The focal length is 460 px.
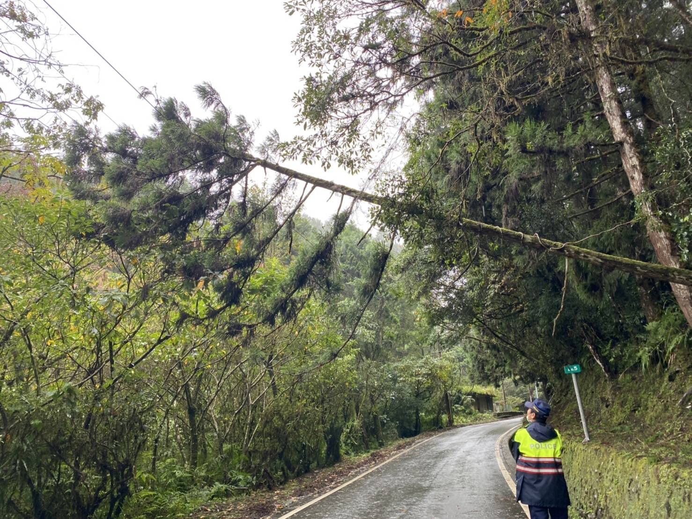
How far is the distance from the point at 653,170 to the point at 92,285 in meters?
8.93

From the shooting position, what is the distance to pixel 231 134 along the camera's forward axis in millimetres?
6898

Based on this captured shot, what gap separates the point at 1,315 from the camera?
5.76 meters

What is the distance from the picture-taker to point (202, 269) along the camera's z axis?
676 cm

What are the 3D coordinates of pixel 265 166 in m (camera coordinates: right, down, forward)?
(-1.28, -1.48, 7.28)

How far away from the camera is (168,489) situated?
944 cm

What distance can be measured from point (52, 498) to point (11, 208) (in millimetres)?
4115

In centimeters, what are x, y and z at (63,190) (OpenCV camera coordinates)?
(-389, -95, 629)

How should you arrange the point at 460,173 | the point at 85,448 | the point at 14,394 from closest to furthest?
the point at 14,394 → the point at 85,448 → the point at 460,173

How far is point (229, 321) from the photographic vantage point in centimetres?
781

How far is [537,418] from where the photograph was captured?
4656 mm

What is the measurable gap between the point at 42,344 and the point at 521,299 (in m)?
10.6

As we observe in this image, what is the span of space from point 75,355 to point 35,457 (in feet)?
5.92

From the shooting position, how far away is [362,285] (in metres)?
8.27

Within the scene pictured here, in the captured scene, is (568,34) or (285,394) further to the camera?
(285,394)

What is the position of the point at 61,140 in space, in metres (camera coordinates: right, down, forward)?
(-4.00, -1.68, 6.42)

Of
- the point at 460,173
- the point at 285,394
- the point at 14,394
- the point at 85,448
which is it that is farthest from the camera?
the point at 285,394

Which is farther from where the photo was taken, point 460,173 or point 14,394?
point 460,173

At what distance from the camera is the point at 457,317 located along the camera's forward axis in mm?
13461

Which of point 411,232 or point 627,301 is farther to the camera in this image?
point 627,301

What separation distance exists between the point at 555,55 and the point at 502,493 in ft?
24.9

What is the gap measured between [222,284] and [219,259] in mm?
410

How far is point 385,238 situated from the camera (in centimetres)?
730
